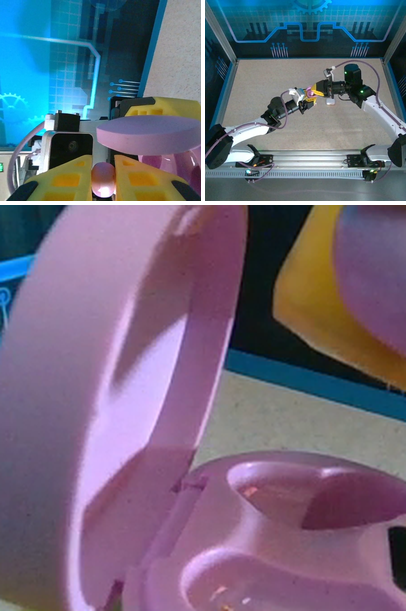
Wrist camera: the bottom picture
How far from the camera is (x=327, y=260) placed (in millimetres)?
62

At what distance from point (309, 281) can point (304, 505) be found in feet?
0.144

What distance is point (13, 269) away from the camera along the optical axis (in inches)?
26.86

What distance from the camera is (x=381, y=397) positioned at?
0.752m

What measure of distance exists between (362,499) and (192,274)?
38 millimetres

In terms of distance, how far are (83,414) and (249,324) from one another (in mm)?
822

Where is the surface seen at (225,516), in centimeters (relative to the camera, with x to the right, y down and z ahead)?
(0.3, 1.2, 7.8)

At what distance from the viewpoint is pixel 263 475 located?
9.5 centimetres

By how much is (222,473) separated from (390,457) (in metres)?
0.566

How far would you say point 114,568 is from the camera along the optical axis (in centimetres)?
7.2

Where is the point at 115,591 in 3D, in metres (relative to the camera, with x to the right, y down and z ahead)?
(-0.008, 0.018, 0.070)

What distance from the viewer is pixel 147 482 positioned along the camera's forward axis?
3.50 inches

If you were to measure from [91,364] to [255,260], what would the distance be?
78.8 cm

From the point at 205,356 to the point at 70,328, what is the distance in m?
0.046

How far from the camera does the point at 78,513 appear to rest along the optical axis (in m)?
0.055

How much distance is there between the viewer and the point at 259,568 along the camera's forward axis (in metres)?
0.070

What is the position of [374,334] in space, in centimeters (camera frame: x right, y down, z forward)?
(1.3, -0.6, 5.3)

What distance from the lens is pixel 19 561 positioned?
0.057 metres
